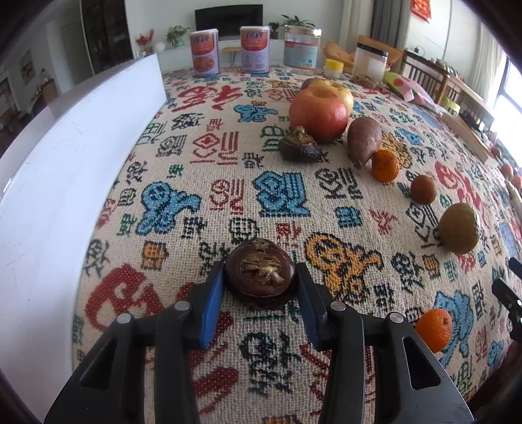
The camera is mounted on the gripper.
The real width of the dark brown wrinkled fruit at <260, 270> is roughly 1.5 inches.
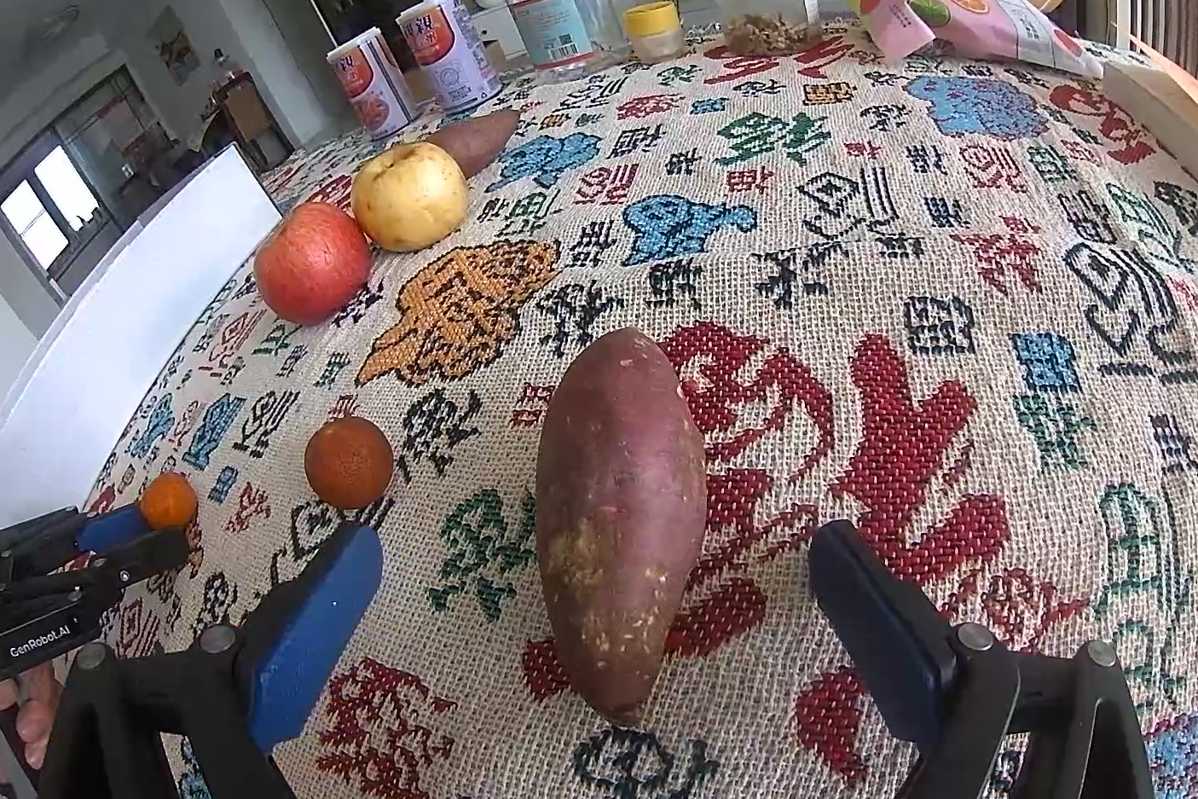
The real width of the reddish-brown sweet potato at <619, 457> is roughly 1.4 inches.
